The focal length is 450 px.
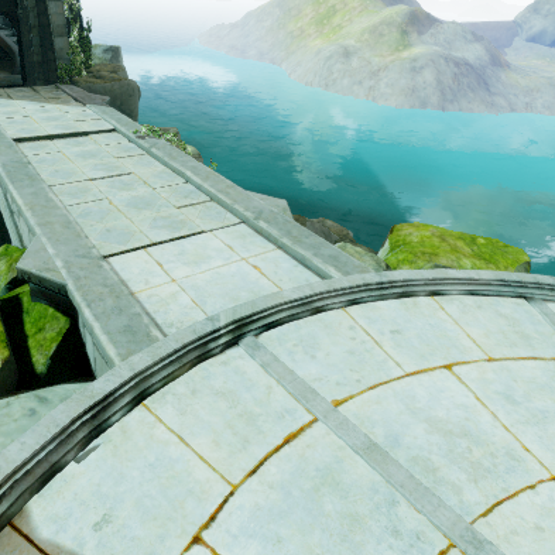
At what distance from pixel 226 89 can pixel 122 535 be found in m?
59.5

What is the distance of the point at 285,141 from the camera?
142ft

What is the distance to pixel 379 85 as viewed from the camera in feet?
143

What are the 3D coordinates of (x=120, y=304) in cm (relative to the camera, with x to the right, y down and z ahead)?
(-202, 34, 566)

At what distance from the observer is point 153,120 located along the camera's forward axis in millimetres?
51632

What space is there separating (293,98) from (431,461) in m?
47.9

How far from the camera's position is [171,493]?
4.04 metres

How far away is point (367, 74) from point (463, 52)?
11.8 meters

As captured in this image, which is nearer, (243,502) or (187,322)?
(243,502)

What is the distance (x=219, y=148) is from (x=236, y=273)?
37.7 meters

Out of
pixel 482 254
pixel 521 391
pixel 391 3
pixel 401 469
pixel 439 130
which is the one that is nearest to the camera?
pixel 401 469

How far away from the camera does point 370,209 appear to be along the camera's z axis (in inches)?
1435

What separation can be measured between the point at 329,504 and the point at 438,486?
1.06m

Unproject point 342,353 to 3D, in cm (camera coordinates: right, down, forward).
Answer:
(75, 89, 584)

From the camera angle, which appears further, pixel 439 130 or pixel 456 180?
pixel 439 130

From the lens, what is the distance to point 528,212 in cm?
3529

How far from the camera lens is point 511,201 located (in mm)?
36879

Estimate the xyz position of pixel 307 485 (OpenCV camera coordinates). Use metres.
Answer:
(0.22, 1.80, 4.36)

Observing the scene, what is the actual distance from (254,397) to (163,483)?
1.32 metres

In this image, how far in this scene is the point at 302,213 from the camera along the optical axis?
123ft

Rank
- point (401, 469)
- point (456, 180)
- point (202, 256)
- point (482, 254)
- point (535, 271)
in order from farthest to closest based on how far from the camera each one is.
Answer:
point (456, 180)
point (535, 271)
point (482, 254)
point (202, 256)
point (401, 469)

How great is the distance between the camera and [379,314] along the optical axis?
261 inches

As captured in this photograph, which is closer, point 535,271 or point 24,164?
point 24,164
